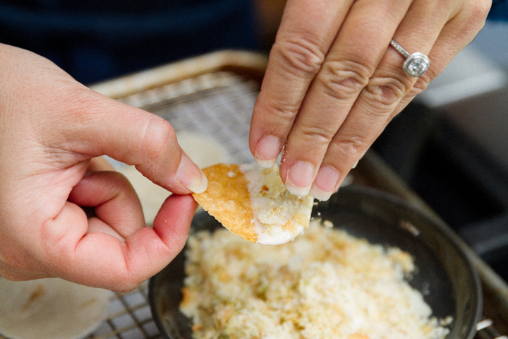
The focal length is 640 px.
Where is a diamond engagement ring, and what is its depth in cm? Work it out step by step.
Location: (413, 61)
Endpoints: (390, 42), (425, 71)
Size in the image = sqrt((425 - 390)^2 + (71 - 42)^2) = 45 px
True size ≈ 1.7 cm
Depth = focal length * true size / size in the image = 640 * 1.7 / 45 = 24.2 cm
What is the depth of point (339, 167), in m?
0.266
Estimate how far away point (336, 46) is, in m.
0.238
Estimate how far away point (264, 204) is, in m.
0.296
